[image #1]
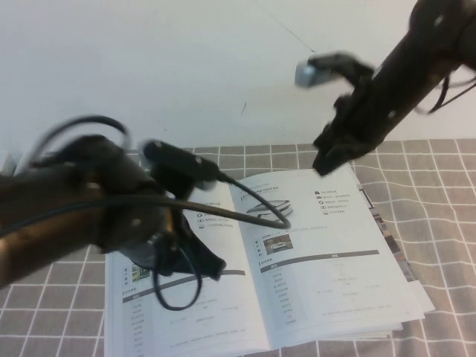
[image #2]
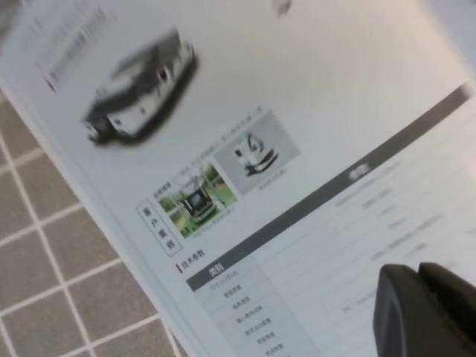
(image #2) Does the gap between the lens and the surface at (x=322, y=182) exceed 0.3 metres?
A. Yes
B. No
B.

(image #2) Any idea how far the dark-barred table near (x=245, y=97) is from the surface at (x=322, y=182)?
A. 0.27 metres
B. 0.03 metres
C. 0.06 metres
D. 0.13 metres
C.

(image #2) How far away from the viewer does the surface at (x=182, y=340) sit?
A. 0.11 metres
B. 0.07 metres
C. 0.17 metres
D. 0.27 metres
D.

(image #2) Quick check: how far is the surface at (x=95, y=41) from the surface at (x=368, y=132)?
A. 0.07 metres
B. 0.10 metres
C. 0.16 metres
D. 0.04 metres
C.

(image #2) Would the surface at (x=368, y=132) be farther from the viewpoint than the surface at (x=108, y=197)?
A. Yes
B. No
B.

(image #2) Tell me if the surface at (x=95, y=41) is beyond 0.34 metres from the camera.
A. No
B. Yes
A.

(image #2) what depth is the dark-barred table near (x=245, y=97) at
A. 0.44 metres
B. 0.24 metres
B.

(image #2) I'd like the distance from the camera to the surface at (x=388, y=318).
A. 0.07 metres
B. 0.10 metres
B.

